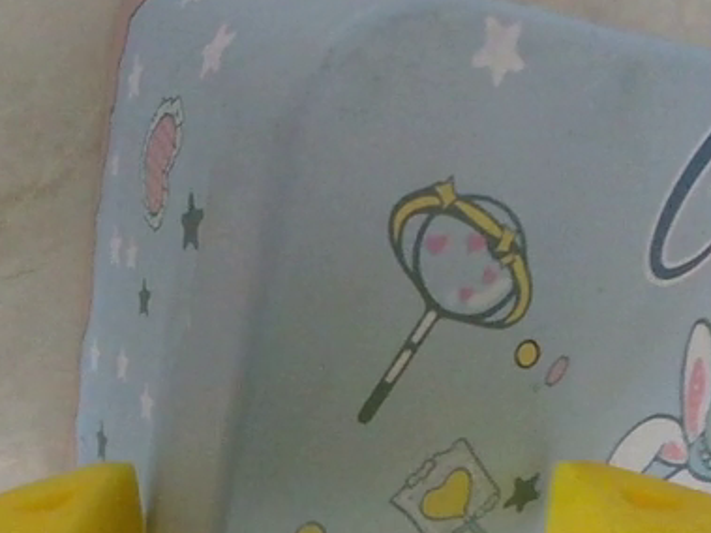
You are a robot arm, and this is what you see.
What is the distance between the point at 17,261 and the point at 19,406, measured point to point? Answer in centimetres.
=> 2.9 cm
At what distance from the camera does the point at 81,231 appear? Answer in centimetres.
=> 12.9 cm
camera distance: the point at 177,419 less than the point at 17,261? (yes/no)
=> Yes
